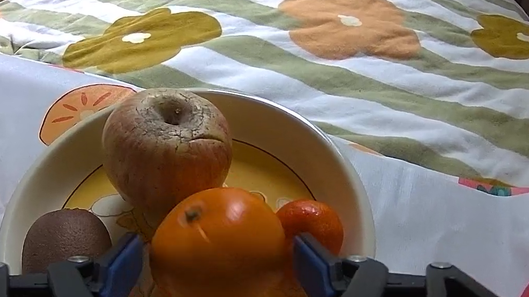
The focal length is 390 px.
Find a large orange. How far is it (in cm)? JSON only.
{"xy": [216, 255], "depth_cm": 12.5}
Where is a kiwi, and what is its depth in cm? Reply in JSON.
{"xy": [63, 233], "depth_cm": 18.1}
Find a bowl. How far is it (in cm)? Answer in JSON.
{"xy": [285, 159], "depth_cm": 23.9}
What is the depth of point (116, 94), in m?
0.319
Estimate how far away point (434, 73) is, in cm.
58.4
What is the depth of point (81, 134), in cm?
24.2
